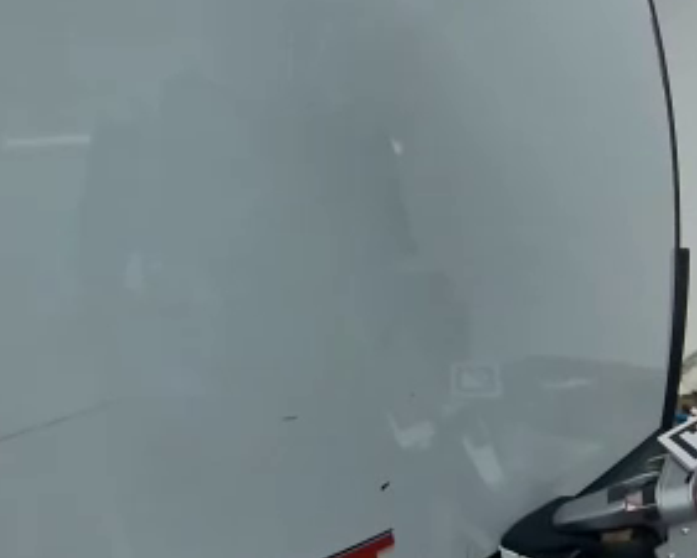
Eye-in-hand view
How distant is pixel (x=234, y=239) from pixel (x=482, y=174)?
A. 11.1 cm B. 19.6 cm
B.
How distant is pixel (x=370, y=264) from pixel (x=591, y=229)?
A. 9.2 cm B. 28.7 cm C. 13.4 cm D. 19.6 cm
B.
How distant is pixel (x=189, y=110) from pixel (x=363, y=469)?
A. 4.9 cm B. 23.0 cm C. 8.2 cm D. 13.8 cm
B.
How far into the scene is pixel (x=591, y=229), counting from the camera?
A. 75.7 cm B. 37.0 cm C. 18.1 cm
B.
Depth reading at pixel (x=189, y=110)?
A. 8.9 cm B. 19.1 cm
B.
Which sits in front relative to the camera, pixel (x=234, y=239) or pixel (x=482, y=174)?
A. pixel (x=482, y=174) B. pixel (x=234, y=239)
B.
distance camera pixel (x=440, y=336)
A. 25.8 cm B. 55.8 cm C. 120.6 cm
A.
